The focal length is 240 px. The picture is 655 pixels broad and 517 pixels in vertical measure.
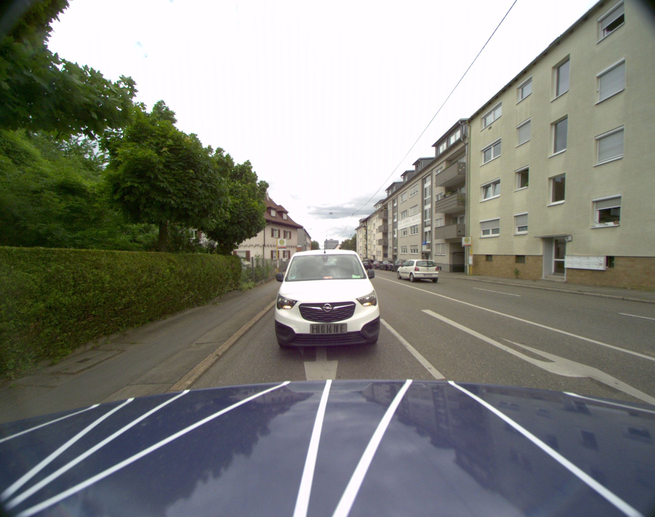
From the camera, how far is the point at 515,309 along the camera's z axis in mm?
7357

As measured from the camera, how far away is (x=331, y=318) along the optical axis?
3420 mm

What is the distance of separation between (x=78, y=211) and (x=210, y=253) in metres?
4.27

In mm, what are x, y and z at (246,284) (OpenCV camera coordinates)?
(-4186, 1350, 12218)

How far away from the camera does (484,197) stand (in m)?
19.2

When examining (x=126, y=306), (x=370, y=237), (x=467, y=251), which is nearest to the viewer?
(x=126, y=306)

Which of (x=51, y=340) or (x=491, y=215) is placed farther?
(x=491, y=215)

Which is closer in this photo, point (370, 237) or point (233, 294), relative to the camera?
point (233, 294)

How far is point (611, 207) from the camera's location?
34.9ft

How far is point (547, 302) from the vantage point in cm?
849

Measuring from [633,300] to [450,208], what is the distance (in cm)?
1526

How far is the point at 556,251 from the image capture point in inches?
531

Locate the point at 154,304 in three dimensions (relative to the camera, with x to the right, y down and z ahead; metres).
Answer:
(-3.76, 0.99, 5.18)

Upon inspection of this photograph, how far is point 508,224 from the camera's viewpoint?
16.5 meters

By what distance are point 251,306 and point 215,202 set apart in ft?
12.0

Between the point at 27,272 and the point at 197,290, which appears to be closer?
the point at 27,272

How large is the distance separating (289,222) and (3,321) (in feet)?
107

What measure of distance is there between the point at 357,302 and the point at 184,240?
11.1m

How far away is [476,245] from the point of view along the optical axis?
19.9 metres

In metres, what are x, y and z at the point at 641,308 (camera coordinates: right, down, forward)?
(9.98, 1.60, 7.43)

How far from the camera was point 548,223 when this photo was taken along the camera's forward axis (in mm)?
13509

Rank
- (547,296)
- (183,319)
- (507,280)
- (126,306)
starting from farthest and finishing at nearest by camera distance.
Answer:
(507,280)
(547,296)
(183,319)
(126,306)

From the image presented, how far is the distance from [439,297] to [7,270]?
429 inches
